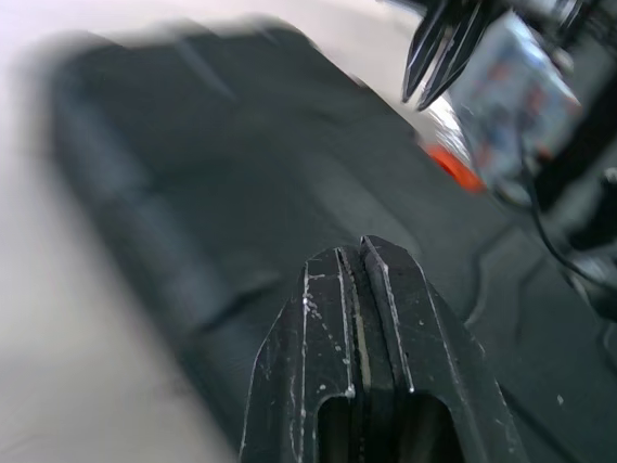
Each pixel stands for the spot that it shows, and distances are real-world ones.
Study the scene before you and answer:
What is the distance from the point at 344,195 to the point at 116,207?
0.08 metres

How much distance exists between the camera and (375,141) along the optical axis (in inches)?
7.79

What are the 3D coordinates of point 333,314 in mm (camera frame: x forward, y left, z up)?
(65, -4, -13)

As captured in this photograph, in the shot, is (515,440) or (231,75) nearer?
(515,440)

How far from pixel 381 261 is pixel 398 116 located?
0.16 meters

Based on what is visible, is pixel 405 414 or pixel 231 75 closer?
pixel 405 414

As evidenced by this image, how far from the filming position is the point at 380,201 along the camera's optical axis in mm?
174

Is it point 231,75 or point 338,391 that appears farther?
point 231,75

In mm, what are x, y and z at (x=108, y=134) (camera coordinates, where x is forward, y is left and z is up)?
(146, 68, 33)

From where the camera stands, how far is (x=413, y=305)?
0.07 m

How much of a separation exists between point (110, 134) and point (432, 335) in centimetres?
12.9

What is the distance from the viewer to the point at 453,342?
0.201 ft

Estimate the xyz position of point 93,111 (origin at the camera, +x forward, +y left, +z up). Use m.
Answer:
(0.150, 0.075, 0.042)

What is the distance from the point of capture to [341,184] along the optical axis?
0.571 ft

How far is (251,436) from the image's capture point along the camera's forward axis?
0.05 meters

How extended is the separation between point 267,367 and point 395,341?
0.02 m

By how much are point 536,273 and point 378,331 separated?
153 mm

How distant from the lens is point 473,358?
6.0 centimetres

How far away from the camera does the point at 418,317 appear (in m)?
0.06

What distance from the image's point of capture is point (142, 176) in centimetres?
14.3
